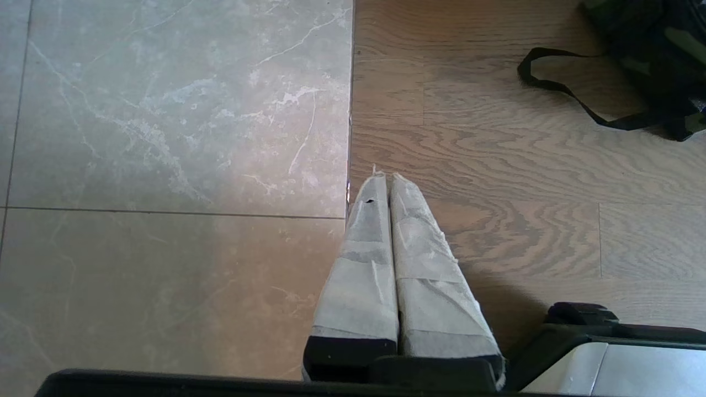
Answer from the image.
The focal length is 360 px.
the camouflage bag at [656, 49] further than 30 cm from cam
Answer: Yes.
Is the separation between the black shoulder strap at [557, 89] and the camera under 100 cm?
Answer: Yes.
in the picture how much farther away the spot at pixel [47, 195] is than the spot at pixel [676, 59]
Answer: ~11.3 cm.
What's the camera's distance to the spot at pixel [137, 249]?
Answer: ~60.8 cm.
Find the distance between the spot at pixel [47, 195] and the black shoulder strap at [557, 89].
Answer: ~92.9 cm.
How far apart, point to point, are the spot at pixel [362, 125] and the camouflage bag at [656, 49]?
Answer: ~46.3 cm.
